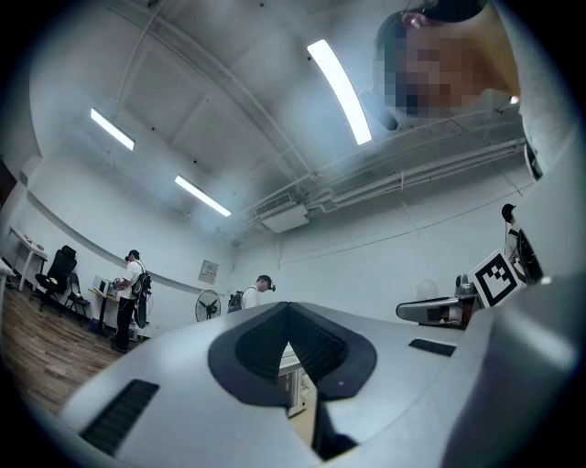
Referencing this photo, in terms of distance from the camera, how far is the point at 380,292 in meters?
1.741

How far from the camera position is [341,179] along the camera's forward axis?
7.609ft

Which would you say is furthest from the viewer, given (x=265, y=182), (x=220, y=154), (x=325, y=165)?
(x=265, y=182)

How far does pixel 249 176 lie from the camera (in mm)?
2632

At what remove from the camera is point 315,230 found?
115.90 inches

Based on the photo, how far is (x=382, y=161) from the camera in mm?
2024

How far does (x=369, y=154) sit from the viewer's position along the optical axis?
2.188 meters

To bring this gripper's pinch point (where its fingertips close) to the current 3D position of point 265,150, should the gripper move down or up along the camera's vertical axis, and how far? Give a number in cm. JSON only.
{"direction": "up", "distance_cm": 139.1}

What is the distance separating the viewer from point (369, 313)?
66.64 inches

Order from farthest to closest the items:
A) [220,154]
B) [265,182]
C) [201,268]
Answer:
[201,268] > [265,182] > [220,154]

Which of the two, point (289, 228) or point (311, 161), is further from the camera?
point (289, 228)

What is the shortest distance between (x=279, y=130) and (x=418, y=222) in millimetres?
2684

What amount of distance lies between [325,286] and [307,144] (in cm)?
248.7

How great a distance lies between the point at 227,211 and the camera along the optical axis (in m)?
2.600

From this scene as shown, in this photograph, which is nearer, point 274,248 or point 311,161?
point 311,161

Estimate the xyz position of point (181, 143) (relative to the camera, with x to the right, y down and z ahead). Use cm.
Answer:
(-200.3, -167.0, 186.5)

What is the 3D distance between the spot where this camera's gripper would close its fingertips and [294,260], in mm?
2823

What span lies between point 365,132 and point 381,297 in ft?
7.273

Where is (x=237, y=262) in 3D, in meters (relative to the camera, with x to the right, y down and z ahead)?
(-1.595, 0.892, 3.949)

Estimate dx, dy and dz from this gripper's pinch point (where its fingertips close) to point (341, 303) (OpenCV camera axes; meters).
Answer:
(0.808, 1.058, 1.865)

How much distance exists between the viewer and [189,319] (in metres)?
2.620

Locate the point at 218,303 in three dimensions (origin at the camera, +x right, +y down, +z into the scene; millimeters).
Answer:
(-1442, 1399, 2398)

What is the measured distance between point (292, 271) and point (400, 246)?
2.029 meters

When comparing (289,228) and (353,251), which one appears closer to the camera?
(353,251)

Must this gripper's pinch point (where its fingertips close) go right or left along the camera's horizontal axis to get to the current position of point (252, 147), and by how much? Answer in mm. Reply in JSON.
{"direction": "left", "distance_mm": 674}

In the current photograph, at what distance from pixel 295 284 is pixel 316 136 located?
2.716m

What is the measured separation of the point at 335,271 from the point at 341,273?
0.344 ft
